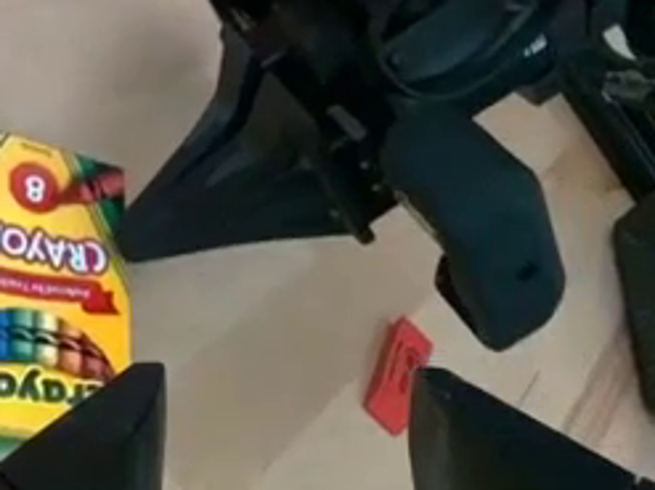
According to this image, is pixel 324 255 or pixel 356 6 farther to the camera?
pixel 324 255

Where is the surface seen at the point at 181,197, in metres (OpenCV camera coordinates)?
(-0.046, -0.015, 0.263)

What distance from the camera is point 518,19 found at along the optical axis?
0.833ft

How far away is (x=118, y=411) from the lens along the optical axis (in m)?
0.086

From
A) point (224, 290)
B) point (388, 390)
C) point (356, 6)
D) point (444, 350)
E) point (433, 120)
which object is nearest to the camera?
point (433, 120)

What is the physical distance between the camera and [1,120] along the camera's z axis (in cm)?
27.9

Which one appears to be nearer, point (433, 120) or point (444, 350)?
point (433, 120)

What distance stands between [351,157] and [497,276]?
5.9 centimetres

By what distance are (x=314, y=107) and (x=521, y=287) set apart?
0.078 m

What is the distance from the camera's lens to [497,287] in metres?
0.218

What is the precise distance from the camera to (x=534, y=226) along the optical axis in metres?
0.213

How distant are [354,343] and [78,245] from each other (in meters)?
0.135

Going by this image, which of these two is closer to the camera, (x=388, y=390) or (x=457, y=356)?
(x=388, y=390)

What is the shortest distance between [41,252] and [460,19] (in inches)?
5.49

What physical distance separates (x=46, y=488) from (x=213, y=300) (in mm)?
247

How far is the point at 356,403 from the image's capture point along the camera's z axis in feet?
1.131

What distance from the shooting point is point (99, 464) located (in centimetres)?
7.3

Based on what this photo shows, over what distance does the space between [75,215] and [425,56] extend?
0.119 m

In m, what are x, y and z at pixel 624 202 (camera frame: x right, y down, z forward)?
(0.195, -0.028, 0.609)

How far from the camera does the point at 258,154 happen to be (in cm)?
25.8

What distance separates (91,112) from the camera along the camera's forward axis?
0.309 meters

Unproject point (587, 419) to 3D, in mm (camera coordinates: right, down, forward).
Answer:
(130, 90, 461)

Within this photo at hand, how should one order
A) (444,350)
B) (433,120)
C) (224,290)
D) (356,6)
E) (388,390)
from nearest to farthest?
(433,120) → (356,6) → (224,290) → (388,390) → (444,350)
